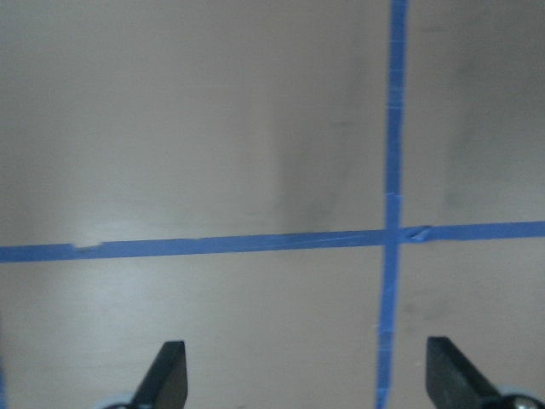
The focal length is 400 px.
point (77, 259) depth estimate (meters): 0.236
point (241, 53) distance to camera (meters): 0.223
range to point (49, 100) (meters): 0.221
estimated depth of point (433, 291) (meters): 0.252
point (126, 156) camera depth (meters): 0.228
